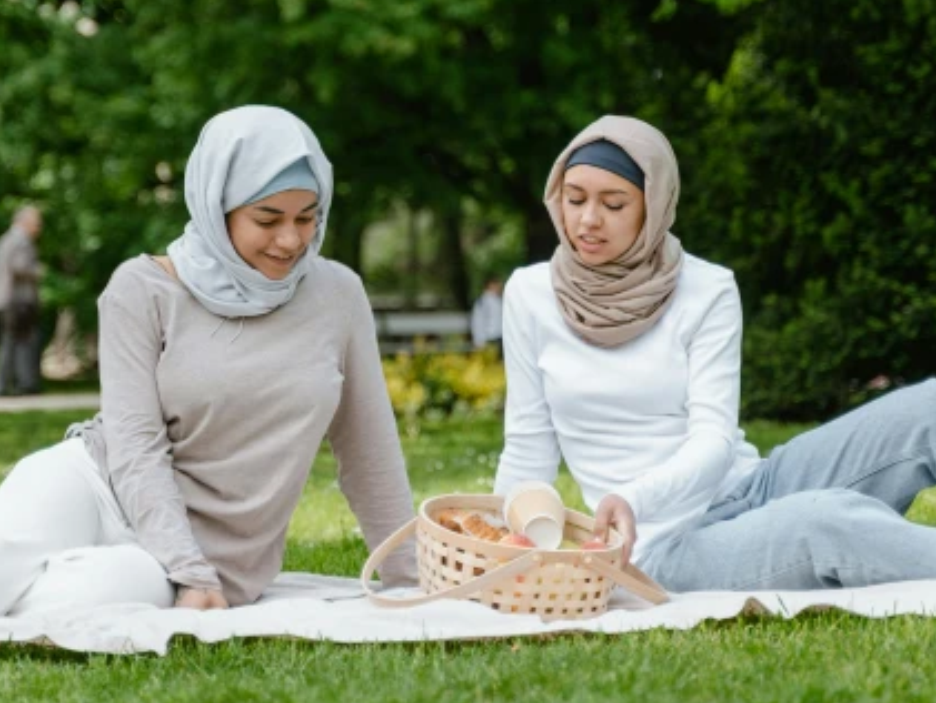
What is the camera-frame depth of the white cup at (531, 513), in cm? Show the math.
Opposite edges: (537, 483), (537, 548)
Real span across the view ≈ 16.8 cm
Apparent span = 548 - 483 = 65 px
Focal length ≈ 1980 px
Depth = focal length * real span / apparent span = 1980 * 16.8 / 65 = 511.8 cm
